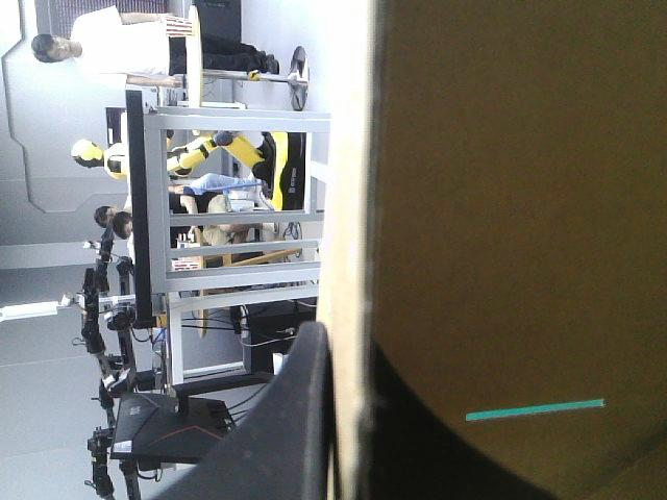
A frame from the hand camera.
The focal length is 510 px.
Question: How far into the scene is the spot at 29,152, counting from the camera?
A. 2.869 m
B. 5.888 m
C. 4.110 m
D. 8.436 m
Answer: C. 4.110 m

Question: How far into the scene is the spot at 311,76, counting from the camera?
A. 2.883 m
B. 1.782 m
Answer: A. 2.883 m

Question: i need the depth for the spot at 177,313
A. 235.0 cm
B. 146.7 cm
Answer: B. 146.7 cm

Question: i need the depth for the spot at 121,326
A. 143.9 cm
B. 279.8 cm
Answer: A. 143.9 cm

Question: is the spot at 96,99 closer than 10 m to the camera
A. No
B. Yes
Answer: B. Yes

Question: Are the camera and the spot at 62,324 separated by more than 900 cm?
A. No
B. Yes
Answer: A. No

